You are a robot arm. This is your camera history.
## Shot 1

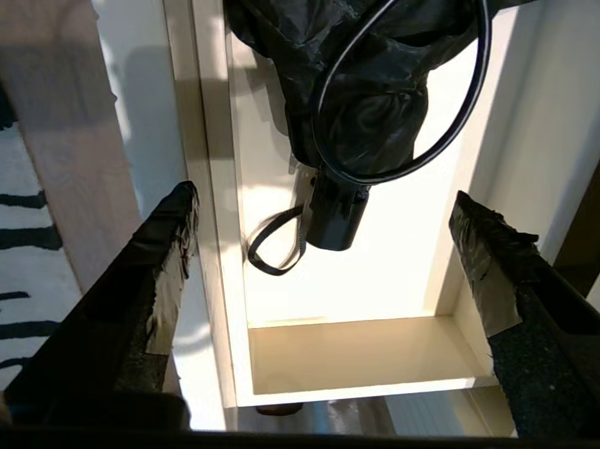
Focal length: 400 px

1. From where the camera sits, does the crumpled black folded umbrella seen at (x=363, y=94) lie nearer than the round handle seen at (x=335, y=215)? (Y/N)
Y
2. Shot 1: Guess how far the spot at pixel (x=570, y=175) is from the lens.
0.218 m
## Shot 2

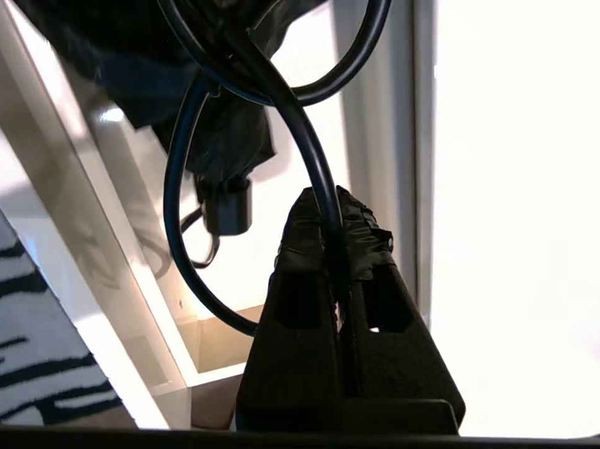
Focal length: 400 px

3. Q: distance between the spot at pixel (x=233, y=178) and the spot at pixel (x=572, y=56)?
0.198 m
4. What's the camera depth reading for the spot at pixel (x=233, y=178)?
0.277 m
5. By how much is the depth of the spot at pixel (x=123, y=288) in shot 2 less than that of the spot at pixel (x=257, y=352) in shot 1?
0.076 m
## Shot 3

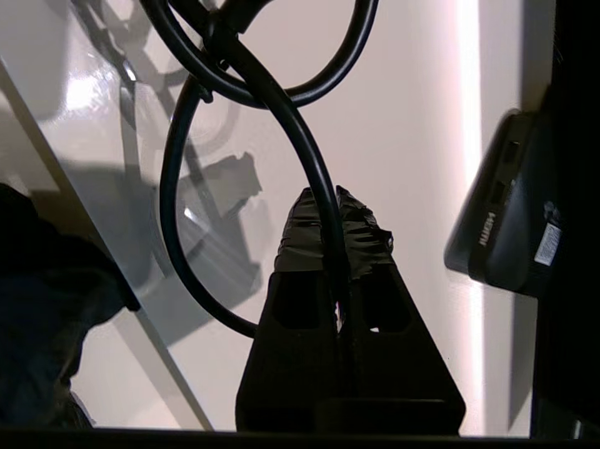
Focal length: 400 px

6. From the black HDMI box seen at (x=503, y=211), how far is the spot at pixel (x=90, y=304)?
0.243 m
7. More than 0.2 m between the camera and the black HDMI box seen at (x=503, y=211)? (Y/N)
Y
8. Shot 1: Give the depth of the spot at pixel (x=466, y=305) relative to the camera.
0.335 m
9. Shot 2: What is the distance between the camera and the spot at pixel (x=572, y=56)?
0.182 m
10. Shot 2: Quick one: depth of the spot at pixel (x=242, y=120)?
0.239 m
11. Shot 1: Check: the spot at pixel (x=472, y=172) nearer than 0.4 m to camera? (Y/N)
Y
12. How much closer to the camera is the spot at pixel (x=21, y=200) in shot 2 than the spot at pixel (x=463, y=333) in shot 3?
0.155 m
